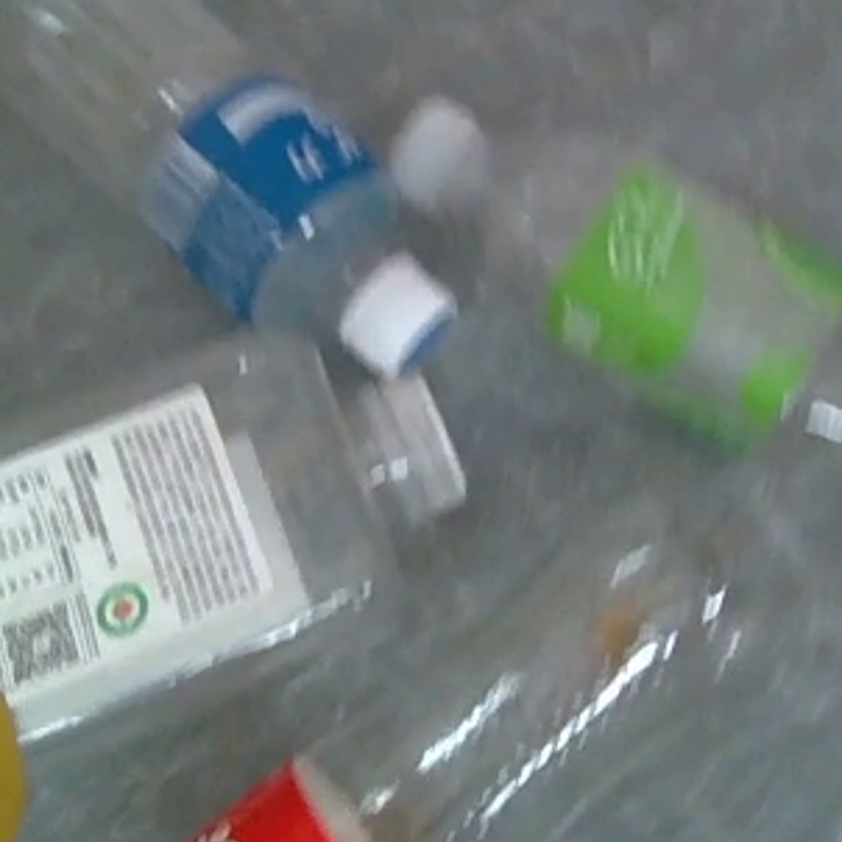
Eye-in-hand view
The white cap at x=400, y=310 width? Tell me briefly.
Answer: The white cap at x=400, y=310 has a width of 1.2in.
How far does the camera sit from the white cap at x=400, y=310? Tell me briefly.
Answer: The white cap at x=400, y=310 is at a depth of 12.2in.
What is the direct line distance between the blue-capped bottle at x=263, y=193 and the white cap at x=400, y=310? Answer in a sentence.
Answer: The white cap at x=400, y=310 lies at a distance from the blue-capped bottle at x=263, y=193 of about 1.9in.
